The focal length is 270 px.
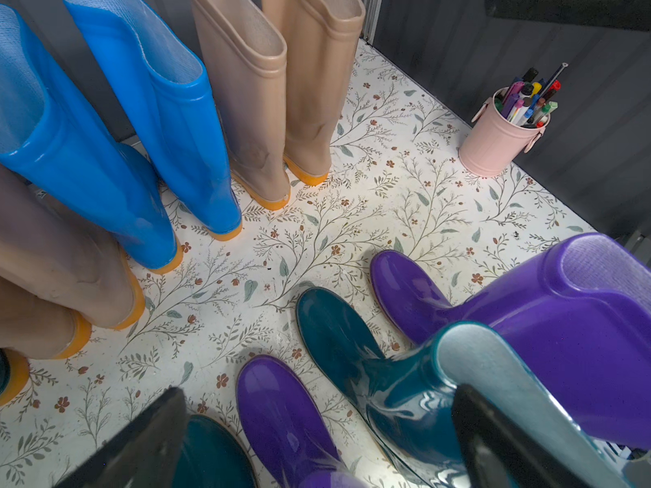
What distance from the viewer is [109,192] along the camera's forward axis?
0.806ft

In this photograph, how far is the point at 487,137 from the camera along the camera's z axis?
1.610 ft

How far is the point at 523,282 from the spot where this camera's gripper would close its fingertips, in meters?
0.18

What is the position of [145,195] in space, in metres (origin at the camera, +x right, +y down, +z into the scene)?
(-0.215, -0.054, 0.319)

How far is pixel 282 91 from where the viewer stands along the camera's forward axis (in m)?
0.27

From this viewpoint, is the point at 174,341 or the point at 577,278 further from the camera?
the point at 174,341

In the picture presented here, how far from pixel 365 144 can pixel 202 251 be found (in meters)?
0.36

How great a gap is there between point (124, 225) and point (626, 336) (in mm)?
422

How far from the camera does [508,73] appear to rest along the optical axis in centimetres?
54.8

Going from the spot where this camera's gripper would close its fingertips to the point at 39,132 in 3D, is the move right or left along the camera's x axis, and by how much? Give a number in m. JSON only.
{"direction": "left", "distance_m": 0.188}

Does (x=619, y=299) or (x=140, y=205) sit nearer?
(x=619, y=299)

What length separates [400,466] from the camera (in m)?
0.33

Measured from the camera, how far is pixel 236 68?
26.1cm

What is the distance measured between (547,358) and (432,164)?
1.325 feet

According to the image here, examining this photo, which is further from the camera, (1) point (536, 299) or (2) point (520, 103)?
(2) point (520, 103)

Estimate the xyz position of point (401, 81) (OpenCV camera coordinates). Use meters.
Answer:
(0.178, -0.358, 0.646)

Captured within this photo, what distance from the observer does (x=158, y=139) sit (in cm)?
31.4

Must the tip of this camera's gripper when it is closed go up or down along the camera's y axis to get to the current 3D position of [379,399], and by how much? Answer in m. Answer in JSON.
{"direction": "down", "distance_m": 0.072}

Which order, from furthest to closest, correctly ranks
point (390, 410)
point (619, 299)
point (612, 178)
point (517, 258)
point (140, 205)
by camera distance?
point (612, 178), point (517, 258), point (140, 205), point (390, 410), point (619, 299)

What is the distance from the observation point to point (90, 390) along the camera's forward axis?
1.126ft

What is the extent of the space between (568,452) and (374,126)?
55.3 cm

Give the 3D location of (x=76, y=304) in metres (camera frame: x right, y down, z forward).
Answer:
(-0.259, 0.059, 0.276)

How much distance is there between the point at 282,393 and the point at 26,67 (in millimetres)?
362

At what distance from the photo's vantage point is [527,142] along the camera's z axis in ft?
1.56

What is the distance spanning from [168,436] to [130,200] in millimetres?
268

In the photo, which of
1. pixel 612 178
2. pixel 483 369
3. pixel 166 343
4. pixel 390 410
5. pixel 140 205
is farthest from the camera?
pixel 612 178

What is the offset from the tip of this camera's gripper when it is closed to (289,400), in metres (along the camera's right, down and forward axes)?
(-0.040, 0.122, 0.226)
